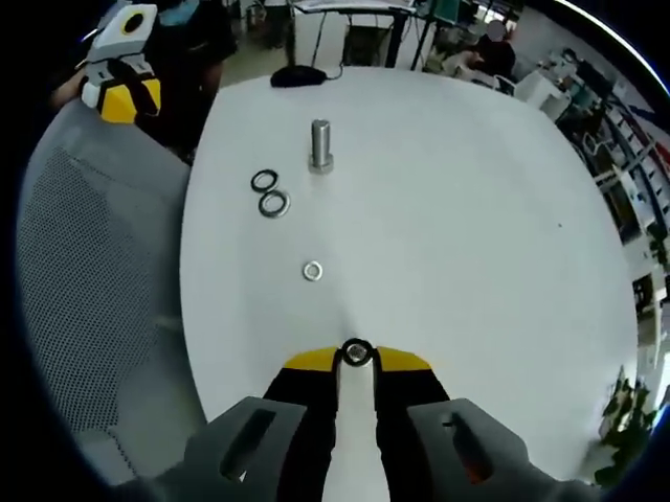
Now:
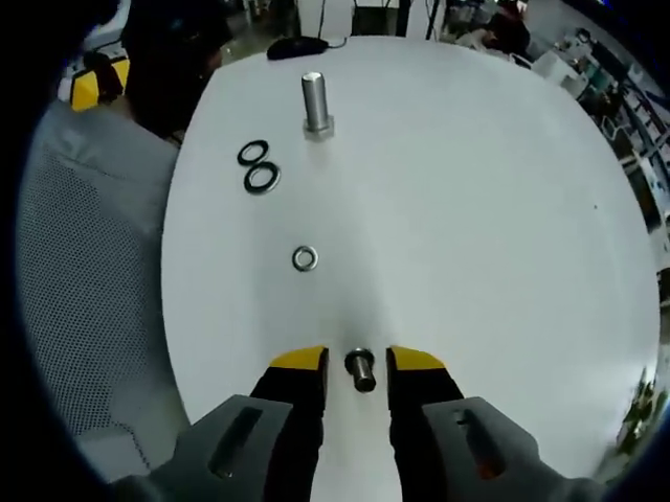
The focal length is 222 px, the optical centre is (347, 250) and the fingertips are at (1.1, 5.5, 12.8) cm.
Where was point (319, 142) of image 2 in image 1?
[322, 175]
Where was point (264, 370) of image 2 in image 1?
[278, 372]
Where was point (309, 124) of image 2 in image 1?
[313, 160]
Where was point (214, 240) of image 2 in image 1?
[232, 254]
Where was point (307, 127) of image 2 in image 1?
[311, 162]
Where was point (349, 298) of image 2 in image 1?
[347, 304]
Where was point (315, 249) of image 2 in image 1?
[320, 263]
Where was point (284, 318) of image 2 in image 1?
[295, 320]
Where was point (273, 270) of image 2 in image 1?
[284, 281]
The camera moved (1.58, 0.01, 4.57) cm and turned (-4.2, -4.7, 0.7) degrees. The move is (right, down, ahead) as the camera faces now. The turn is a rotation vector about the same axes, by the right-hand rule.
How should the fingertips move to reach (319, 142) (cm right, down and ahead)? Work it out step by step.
In image 1: (322, 175)
Lens distortion: small
Corrected for the turn = (322, 175) rotated by (4.2, 4.7, -0.7) degrees = (339, 157)
Shift in x = 339 - 319 = 20 px
Pixels from centre = 339 - 347 = -8 px
Depth = (focal length × move right - pixels from centre × move ahead) / shift = (222 × 1.58 - (-8) × 4.57) / 20 = (350.76 - (-36.56)) / 20 = 387.32 / 20 = 19.4 cm
Right of the camera ≈ -2.7 cm
Down from the camera ≈ -10.4 cm
From the fingertips = (right, down, depth) - fingertips = (-2.7, -10.4, 19.4) - (1.1, 5.5, 12.8) = (-3.8, -15.9, 6.6) cm
Would closing now pinch that exact spot? no
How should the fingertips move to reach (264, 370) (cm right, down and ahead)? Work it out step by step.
In image 1: (278, 372)
Lens distortion: too large to triangulate
Depth ≈ 14.0 cm
Right of the camera ≈ -6.3 cm
Down from the camera ≈ 9.1 cm
From the fingertips = (right, down, depth) - fingertips = (-6.3, 9.1, 14.0) - (1.1, 5.5, 12.8) = (-7.4, 3.6, 1.2) cm
Would closing now pinch that exact spot? no
